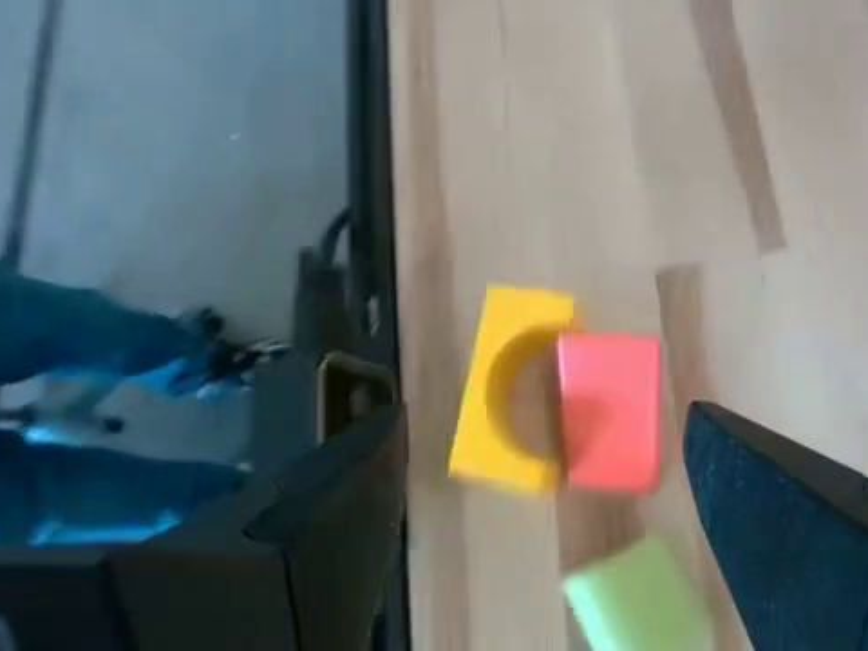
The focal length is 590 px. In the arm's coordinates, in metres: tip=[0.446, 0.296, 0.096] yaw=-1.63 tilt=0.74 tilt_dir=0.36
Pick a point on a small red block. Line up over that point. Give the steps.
Small red block: pixel (608, 362)
Spot straight below the gripper: (620, 465)
Error right in the image ≈ 0.001 m
Error up in the image ≈ 0.027 m
Image right, in the arm's axes = (cos(yaw), sin(yaw)) = (cos(-1.63), sin(-1.63)) = (-0.059, -0.998)
Image up, in the arm's axes = (-sin(yaw), cos(yaw)) = (0.998, -0.059)
Move = error right · image right + error up · image up = 0.001 · (-0.059, -0.998) + 0.027 · (0.998, -0.059) = (0.027, -0.003) m
New position = tip + move = (0.446, 0.296) + (0.027, -0.003) = (0.473, 0.293) m
Distance to move = √(0.027² + (-0.003)²) = 0.027 m
Lined up before moving (within 0.02 m)? 0.027 ≥ 0.02, so no
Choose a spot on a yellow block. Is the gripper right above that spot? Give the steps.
Yellow block: pixel (528, 315)
Spot straight below the gripper: (620, 465)
Error right in the image ≈ -0.022 m
Error up in the image ≈ 0.045 m
Image right, in the arm's axes = (cos(yaw), sin(yaw)) = (cos(-1.63), sin(-1.63)) = (-0.059, -0.998)
Image up, in the arm's axes = (-sin(yaw), cos(yaw)) = (0.998, -0.059)
Move = error right · image right + error up · image up = -0.022 · (-0.059, -0.998) + 0.045 · (0.998, -0.059) = (0.046, 0.019) m
New position = tip + move = (0.446, 0.296) + (0.046, 0.019) = (0.492, 0.315) m
Distance to move = √(0.046² + 0.019²) = 0.050 m
Lined up (within 0.02 m)? 0.050 ≥ 0.02, so no
